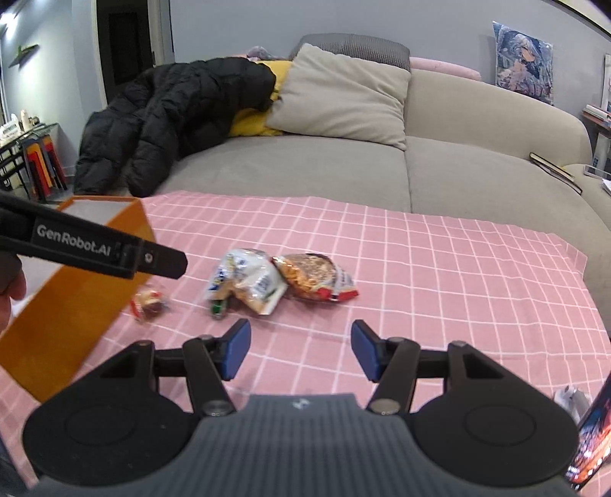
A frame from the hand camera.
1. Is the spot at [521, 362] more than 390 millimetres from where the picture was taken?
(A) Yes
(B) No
B
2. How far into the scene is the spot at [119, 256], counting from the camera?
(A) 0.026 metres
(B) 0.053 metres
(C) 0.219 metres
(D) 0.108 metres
D
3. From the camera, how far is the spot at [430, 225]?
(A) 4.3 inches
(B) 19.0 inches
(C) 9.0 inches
B
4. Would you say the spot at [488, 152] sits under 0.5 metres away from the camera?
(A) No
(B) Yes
A
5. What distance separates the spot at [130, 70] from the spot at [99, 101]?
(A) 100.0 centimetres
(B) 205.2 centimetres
B
